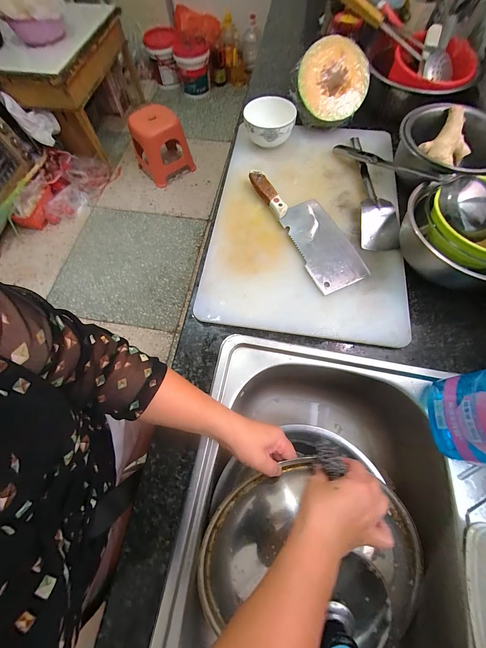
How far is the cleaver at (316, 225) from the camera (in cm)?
46.9
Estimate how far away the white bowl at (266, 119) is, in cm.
55.3
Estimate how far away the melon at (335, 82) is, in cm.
55.7
